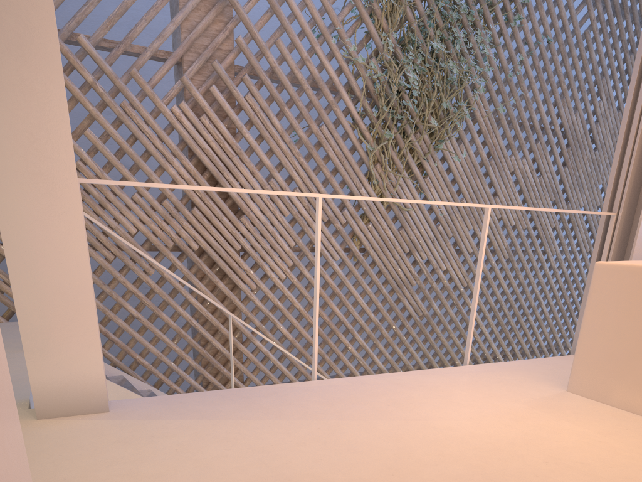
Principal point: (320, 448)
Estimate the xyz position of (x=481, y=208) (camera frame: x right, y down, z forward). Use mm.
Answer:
(1049, -1570, 3379)

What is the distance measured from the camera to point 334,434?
1.10m

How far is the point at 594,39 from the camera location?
11.1 ft

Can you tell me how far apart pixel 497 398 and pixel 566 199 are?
3288 millimetres

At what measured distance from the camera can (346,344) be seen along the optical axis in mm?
3164

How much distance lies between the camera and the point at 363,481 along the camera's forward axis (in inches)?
35.4

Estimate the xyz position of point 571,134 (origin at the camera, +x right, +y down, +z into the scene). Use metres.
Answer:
(1.73, -2.17, 3.57)

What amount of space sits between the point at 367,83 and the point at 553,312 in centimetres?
234

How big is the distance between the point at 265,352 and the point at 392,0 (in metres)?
1.82

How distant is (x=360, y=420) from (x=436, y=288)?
2.50 m

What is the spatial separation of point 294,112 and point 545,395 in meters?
3.53

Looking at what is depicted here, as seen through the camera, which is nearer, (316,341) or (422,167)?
(316,341)

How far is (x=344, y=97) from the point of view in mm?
2630

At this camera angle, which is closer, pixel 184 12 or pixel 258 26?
pixel 184 12

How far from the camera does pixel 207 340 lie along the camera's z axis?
271cm

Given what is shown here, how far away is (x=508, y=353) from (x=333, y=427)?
10.7ft

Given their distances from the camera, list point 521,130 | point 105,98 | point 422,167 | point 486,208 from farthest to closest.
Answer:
1. point 521,130
2. point 422,167
3. point 105,98
4. point 486,208

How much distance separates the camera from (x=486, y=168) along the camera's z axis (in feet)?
10.8

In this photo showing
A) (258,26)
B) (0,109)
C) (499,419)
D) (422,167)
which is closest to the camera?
(0,109)

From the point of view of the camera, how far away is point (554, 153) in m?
3.54

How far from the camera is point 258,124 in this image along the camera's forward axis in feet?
8.04

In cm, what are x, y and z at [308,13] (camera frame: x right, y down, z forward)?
(-9, -311, 369)
